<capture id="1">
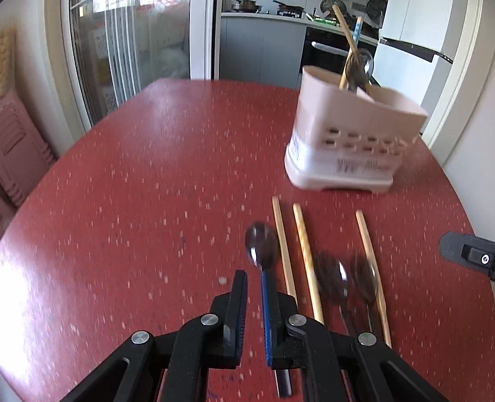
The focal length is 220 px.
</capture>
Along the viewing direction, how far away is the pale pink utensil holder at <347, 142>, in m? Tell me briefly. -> 0.214 metres or so.
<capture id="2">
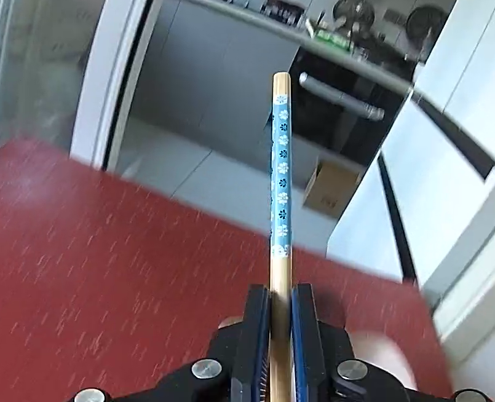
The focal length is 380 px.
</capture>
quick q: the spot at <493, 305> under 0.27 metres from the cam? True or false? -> false
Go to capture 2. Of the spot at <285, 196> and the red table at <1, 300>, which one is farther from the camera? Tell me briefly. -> My answer is the red table at <1, 300>.
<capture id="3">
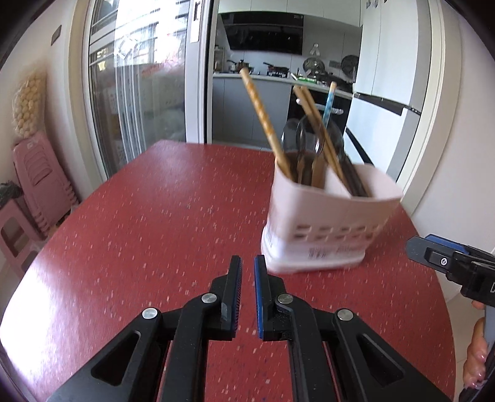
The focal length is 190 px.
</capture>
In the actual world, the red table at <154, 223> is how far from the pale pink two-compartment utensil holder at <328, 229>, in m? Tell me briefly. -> Roughly 0.257 metres in a straight line.
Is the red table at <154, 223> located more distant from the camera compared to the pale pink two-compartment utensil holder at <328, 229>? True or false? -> true
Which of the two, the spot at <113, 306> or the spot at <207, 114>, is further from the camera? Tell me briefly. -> It would be the spot at <207, 114>.
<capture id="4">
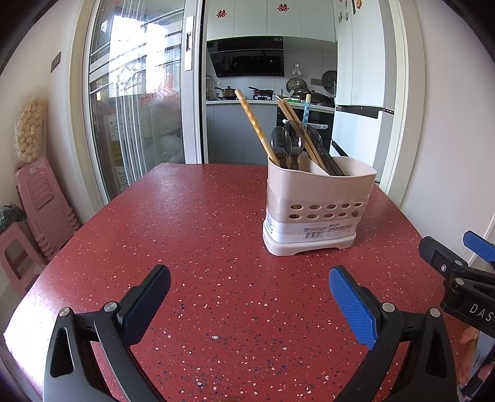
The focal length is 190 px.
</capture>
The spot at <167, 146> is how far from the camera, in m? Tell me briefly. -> About 0.691 metres.
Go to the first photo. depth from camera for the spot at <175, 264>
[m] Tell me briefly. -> 0.188 metres, roughly.
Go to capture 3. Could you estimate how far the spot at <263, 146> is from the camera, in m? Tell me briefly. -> About 1.990 metres from the camera.
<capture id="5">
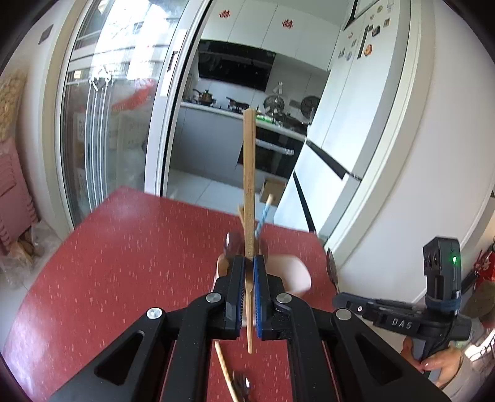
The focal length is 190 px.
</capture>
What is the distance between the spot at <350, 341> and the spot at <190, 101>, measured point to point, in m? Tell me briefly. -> 2.261 metres
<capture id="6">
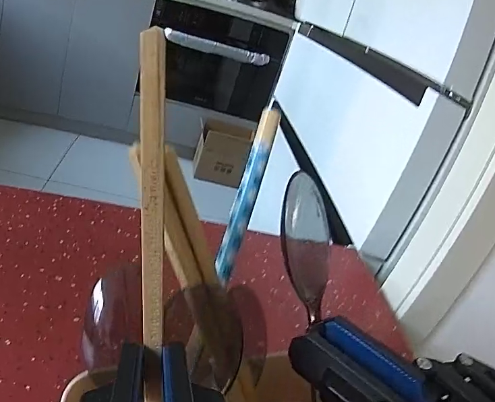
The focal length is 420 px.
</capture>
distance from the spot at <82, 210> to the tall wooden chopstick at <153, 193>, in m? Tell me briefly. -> Around 0.363 metres, point to point.
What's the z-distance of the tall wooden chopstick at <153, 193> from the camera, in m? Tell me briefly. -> Maybe 0.111 metres.
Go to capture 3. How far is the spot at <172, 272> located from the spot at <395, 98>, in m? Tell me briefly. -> Around 0.811 metres, point to point.
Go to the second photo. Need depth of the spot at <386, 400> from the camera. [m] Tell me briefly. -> The depth is 0.067 metres.
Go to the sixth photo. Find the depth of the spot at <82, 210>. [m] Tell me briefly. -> 0.437 metres from the camera.
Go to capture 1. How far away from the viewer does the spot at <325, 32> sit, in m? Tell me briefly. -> About 1.327 metres from the camera.
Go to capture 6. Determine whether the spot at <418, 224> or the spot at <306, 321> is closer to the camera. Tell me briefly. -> The spot at <306, 321>, it seems.
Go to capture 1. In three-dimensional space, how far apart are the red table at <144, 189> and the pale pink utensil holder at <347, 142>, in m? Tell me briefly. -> Around 0.237 metres.
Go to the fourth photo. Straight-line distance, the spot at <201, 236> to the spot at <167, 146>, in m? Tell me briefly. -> Straight line: 0.551 metres.
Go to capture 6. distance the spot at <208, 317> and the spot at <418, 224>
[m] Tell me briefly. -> roughly 0.522 metres
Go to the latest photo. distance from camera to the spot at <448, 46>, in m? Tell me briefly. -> Its depth is about 0.488 metres.
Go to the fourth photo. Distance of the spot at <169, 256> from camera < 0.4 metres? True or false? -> true
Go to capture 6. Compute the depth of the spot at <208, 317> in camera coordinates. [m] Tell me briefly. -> 0.128 metres, roughly.
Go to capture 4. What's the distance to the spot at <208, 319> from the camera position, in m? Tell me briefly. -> Roughly 0.183 metres.
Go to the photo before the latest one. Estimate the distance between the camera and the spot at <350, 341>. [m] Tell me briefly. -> Approximately 0.049 metres.
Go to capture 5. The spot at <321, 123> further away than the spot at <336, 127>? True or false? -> true
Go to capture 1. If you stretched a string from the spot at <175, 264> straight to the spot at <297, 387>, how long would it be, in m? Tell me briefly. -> About 0.147 metres apart.
